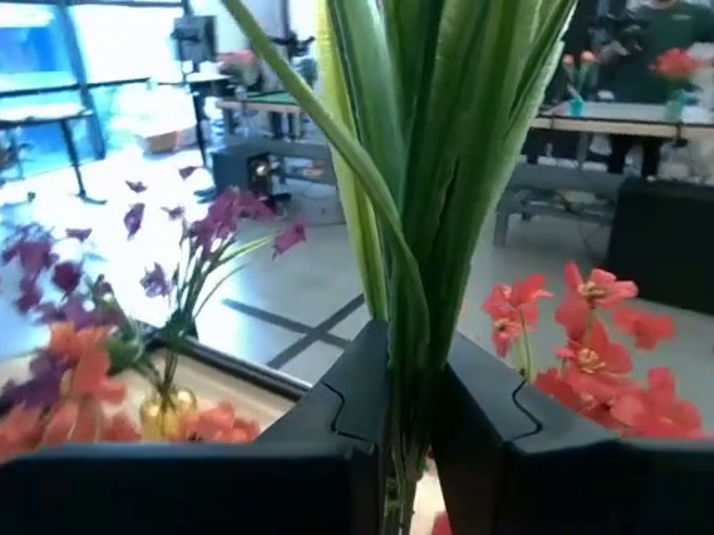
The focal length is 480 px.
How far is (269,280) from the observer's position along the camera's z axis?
287.5cm

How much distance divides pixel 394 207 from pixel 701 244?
261.7cm

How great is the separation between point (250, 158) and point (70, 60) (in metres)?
2.026

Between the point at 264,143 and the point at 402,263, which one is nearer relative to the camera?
the point at 402,263

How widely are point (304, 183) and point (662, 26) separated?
261.5 centimetres

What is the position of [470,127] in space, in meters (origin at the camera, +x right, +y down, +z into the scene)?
(0.020, -0.024, 0.083)

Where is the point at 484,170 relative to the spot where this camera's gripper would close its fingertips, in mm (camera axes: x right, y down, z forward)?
(9, -35, -24)

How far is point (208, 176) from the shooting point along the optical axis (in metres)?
4.258

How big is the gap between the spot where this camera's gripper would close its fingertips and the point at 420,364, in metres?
0.018

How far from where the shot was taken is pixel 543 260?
2.927 metres

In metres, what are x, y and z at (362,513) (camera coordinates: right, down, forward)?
(0.000, 0.022, 0.043)

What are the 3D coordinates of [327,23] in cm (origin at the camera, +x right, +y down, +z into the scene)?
(-0.5, -4.4, 8.6)

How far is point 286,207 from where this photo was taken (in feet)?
12.834

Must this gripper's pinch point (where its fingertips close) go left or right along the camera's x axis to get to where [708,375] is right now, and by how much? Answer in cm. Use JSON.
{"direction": "right", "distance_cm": 141.5}

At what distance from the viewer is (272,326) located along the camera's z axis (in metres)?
2.438

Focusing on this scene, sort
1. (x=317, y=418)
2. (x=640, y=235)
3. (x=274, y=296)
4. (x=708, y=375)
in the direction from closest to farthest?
(x=317, y=418), (x=708, y=375), (x=640, y=235), (x=274, y=296)

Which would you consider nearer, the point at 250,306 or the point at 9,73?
the point at 250,306

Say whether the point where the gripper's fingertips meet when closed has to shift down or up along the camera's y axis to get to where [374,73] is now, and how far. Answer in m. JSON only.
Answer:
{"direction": "up", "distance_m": 0.052}

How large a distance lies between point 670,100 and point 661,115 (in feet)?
0.480

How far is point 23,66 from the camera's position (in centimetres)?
395.6

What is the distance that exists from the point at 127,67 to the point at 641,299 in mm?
4513

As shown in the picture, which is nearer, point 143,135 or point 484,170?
point 484,170

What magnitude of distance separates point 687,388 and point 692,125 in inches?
49.78

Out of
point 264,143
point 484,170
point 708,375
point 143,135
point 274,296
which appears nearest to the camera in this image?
point 484,170

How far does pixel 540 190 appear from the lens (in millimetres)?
3097

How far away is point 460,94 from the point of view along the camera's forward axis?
8.1cm

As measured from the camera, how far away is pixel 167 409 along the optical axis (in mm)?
545
